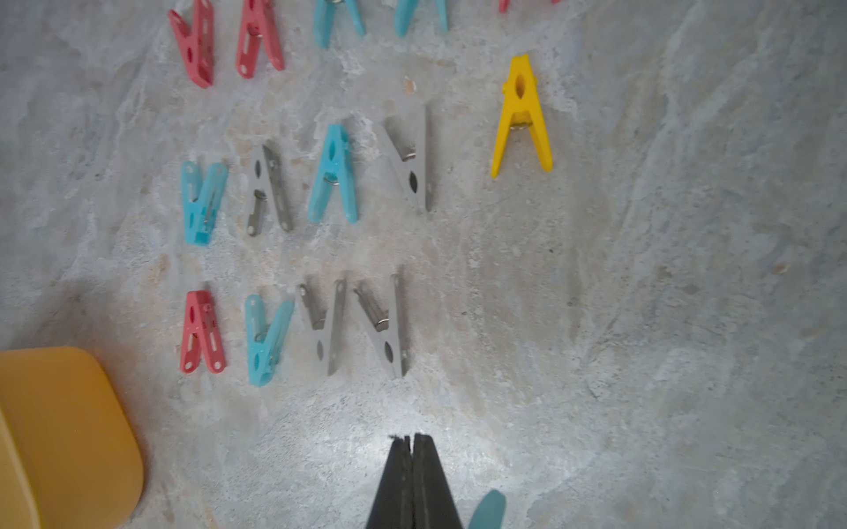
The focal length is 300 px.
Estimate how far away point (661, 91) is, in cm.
14.4
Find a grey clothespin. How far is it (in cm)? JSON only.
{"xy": [266, 175], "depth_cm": 19.3}
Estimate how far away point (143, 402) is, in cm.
24.2
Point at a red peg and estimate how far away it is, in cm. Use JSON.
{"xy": [257, 28], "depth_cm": 19.9}
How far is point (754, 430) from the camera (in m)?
0.135
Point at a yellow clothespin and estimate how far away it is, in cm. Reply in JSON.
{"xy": [522, 107], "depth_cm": 15.0}
